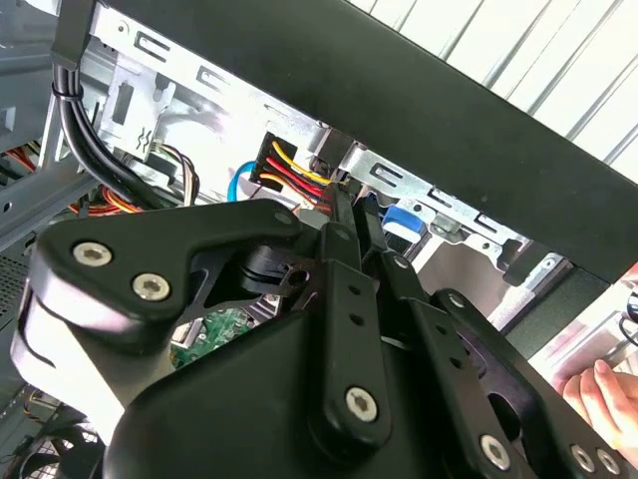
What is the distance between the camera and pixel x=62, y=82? The depth is 16.4 cm.
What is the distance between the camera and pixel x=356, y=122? The depth is 13.3 cm.
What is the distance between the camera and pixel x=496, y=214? The depth is 14.5 cm.
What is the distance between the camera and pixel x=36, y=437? The depth is 34.1 cm.
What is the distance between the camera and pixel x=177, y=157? The depth is 27.5 cm.
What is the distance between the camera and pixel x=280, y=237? The depth is 11.1 cm.
